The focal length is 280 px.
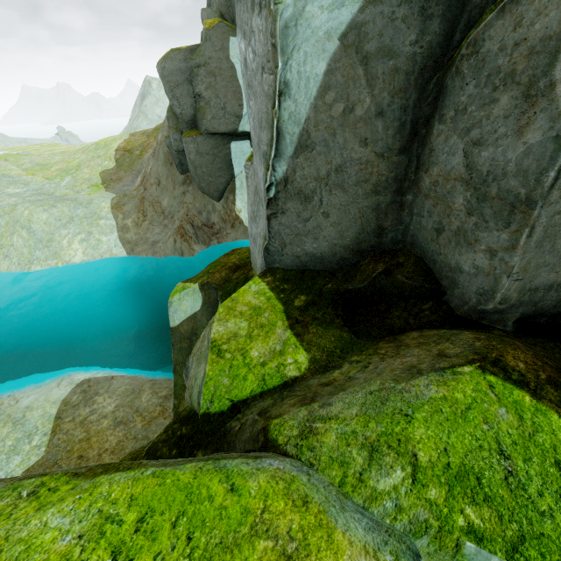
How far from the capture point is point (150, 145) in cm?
3212

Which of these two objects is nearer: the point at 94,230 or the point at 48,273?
the point at 48,273

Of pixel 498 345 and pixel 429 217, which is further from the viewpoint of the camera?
pixel 429 217

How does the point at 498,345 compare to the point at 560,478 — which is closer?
the point at 560,478

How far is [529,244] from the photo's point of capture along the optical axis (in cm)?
292

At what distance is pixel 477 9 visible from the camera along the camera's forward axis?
309 centimetres

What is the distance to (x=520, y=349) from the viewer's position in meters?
2.53

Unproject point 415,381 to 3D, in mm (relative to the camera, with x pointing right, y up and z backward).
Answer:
(1184, -891, -2469)

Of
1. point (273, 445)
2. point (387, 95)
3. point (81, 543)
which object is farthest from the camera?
point (387, 95)

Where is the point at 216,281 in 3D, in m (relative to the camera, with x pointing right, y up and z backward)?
(-2.00, -0.04, -8.72)

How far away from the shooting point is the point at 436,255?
13.3ft

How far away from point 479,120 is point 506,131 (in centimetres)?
32

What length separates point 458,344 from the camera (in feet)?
9.71

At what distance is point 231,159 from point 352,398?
23466 mm

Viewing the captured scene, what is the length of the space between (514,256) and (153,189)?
27.2 metres

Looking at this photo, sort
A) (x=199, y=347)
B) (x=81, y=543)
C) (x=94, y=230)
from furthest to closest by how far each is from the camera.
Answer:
(x=94, y=230) > (x=199, y=347) > (x=81, y=543)

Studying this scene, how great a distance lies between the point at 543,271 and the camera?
3.08m

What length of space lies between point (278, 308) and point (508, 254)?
3.28 metres

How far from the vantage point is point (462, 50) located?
10.0ft

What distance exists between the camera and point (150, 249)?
22.9 metres

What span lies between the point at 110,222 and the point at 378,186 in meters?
26.4

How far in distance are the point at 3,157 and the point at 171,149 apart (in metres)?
25.9

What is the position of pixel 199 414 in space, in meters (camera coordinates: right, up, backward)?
(-1.09, -1.80, -3.78)
